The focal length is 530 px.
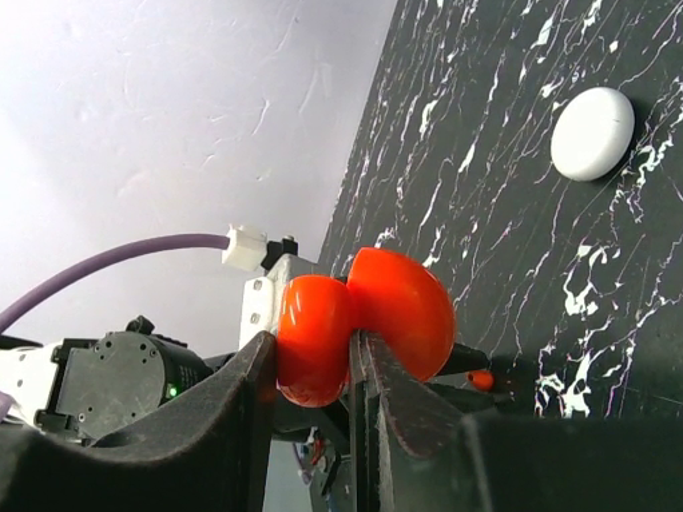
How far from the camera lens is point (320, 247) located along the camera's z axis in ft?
3.00

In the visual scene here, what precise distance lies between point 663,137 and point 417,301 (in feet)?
0.61

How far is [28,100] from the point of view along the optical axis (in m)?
0.75

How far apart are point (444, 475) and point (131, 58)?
0.82 meters

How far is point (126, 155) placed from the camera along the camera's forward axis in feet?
2.62

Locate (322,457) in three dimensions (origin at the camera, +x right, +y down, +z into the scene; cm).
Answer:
(-2.3, 25.0, 63.9)

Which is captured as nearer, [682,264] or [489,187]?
[682,264]

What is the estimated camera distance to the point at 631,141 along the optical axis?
0.27 metres

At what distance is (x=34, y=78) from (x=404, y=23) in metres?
0.51

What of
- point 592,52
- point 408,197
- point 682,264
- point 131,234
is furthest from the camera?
point 131,234

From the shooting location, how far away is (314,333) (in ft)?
0.43

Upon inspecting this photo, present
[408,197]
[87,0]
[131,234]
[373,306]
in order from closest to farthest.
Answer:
1. [373,306]
2. [408,197]
3. [87,0]
4. [131,234]

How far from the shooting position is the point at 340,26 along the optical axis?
2.516 feet

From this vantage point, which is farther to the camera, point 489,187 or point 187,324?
point 187,324

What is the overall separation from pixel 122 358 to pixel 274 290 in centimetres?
9.1

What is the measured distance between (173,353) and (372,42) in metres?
0.64

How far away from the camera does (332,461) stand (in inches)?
24.10

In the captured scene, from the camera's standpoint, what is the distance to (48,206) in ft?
2.67

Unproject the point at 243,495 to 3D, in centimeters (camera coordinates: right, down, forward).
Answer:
(-1.6, 4.0, 8.6)

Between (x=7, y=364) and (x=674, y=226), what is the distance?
0.44 metres

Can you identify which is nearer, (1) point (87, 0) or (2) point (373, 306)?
(2) point (373, 306)

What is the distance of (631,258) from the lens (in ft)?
0.84

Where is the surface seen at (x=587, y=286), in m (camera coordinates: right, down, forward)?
(0.132, 0.017, 0.280)
